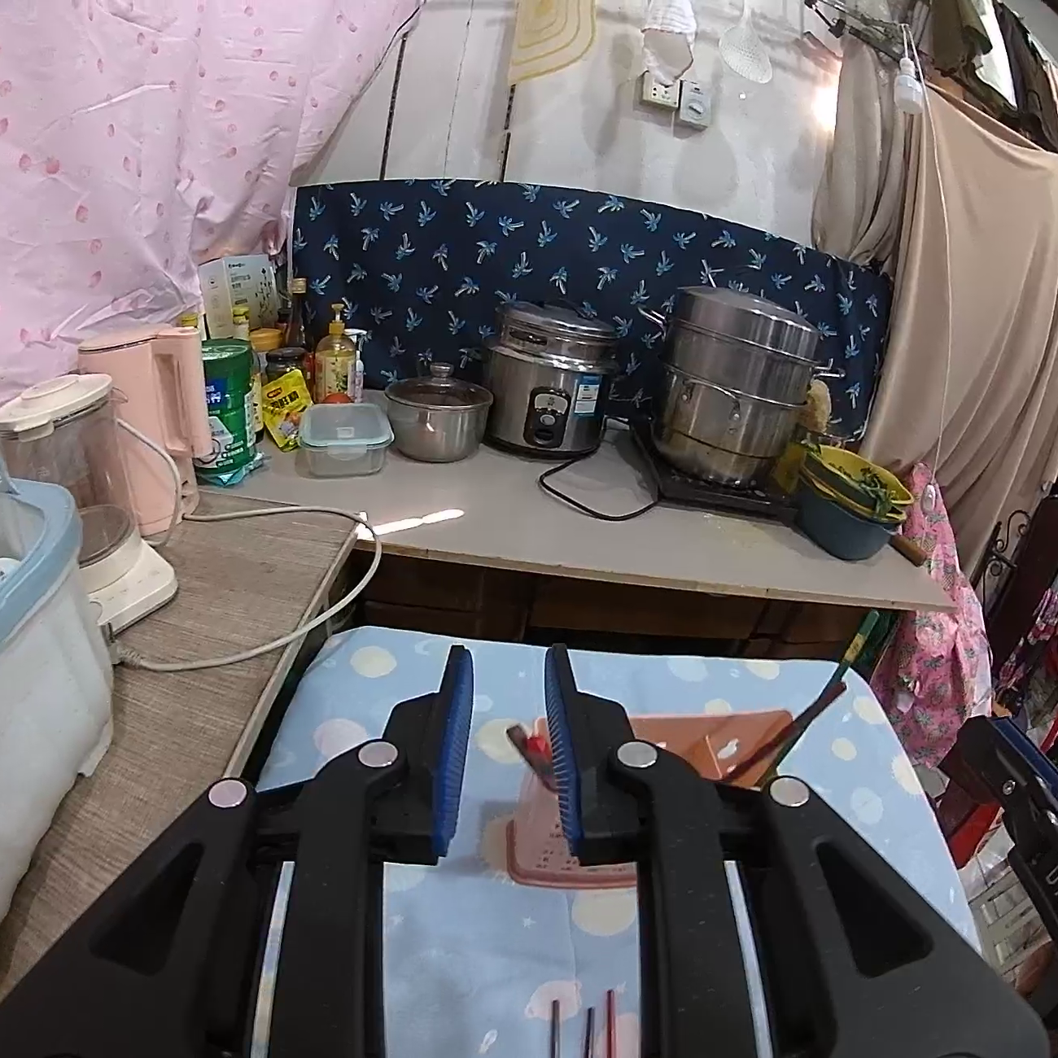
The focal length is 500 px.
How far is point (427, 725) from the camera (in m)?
0.090
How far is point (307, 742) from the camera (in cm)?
39.4
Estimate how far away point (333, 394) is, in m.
0.919
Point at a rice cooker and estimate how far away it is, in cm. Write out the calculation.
Position in the image: (548, 373)
Edges: (485, 374), (609, 387)
Apparent span = sqrt((609 - 485)**2 + (387 - 374)**2) = 125 px
Physical span ~ 22.4 cm
Depth = focal length * physical span / apparent span = 500 * 22.4 / 125 = 89.6 cm
